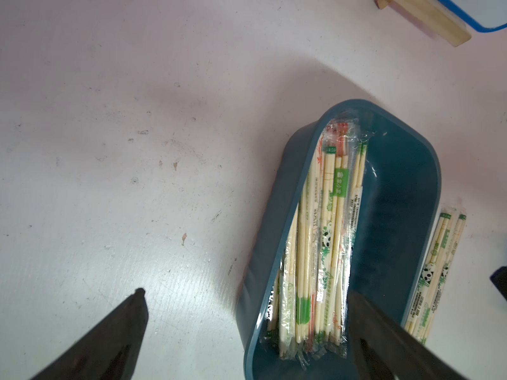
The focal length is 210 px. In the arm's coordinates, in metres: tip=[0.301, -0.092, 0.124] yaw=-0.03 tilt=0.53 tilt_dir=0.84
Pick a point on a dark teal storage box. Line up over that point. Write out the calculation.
Dark teal storage box: pixel (400, 198)
Going straight down, the gripper lands at: (202, 237)
Gap right in the picture: about 0.223 m
Gap up in the picture: about 0.027 m
Picture right, in the arm's axes = (cos(yaw), sin(yaw)) = (cos(-0.03), sin(-0.03)) = (1.000, -0.030)
Picture up, in the arm's axes = (-sin(yaw), cos(yaw)) = (0.030, 1.000)
Move = gap right * picture right + gap up * picture up = 0.223 * (1.000, -0.030) + 0.027 * (0.030, 1.000) = (0.224, 0.020) m
New position = tip + move = (0.301, -0.092) + (0.224, 0.020) = (0.525, -0.072) m
Distance to move = sqrt(0.224^2 + 0.020^2) = 0.225 m
Lined up before the move (within 0.02 m)? 0.225 >= 0.02, so no
